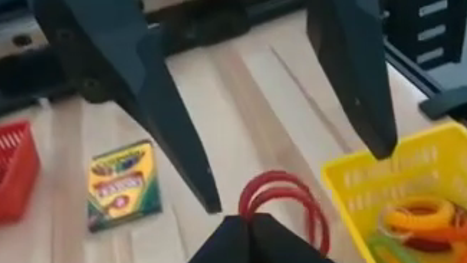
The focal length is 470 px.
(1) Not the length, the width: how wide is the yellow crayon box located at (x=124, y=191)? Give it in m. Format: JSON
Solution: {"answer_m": 0.074}
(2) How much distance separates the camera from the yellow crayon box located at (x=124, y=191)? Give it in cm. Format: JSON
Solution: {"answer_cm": 46.4}
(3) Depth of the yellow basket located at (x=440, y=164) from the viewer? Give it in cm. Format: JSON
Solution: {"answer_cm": 36.1}
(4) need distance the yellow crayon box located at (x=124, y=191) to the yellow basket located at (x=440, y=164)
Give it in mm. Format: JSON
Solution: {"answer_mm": 285}
